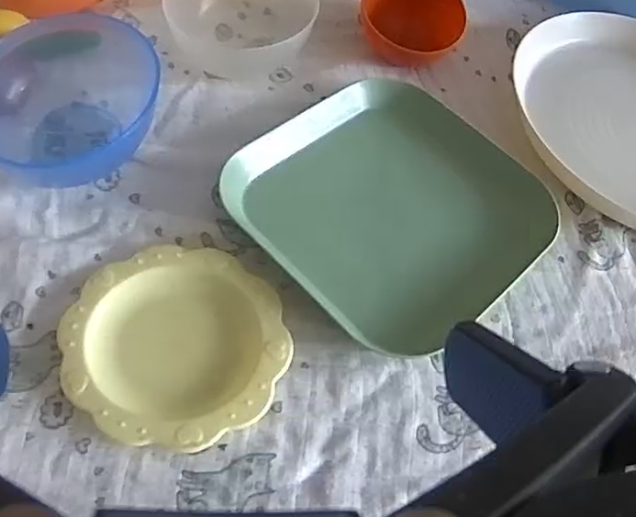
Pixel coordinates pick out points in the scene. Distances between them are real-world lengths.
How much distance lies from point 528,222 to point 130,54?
0.744 ft

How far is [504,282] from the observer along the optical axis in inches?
12.74

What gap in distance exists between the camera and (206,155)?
0.351 m

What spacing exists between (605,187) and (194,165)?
230 millimetres

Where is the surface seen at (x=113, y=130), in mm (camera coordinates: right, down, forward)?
(-111, -69, 355)

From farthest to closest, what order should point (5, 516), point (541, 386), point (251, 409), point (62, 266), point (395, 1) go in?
point (395, 1), point (62, 266), point (251, 409), point (541, 386), point (5, 516)

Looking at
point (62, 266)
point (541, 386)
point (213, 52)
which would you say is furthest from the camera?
point (213, 52)

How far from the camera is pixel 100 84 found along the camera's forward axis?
0.372 m

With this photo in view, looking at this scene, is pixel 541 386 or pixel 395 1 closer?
pixel 541 386

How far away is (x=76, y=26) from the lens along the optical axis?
339 mm

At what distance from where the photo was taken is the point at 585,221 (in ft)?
1.152

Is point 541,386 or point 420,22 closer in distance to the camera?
point 541,386

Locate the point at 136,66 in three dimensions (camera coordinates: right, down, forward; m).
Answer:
(-0.095, -0.101, 0.341)

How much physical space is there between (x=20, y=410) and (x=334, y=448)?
0.131 metres

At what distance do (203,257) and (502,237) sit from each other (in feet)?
0.490

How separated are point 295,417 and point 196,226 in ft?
0.352

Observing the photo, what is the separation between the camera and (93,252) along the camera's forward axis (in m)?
0.310

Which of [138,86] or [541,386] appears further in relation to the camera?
[138,86]

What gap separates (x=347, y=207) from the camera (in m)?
0.342

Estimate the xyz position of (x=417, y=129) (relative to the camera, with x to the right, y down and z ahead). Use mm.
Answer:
(56, -71, 376)

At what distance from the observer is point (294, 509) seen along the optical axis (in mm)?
254

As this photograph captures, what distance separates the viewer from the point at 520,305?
12.54 inches

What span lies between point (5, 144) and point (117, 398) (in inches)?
5.86
